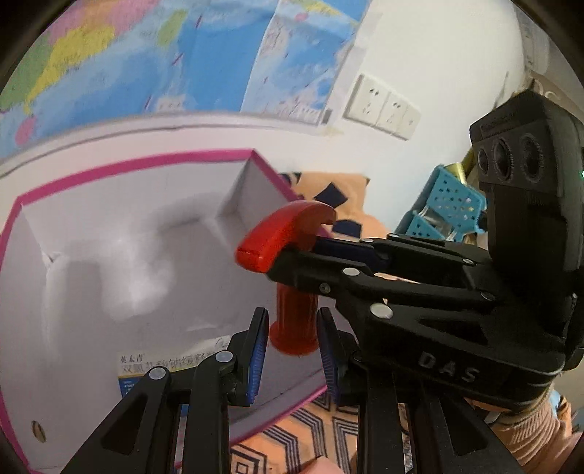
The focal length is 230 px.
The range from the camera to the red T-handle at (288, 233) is 0.10 m.
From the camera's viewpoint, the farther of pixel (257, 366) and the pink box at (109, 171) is the pink box at (109, 171).
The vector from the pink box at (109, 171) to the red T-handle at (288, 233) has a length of 0.20 m.
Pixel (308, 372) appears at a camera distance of 0.20 m.
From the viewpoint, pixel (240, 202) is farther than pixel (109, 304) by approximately 0.12 m.
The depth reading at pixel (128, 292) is 0.19 m.
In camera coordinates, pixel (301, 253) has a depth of 0.10 m.
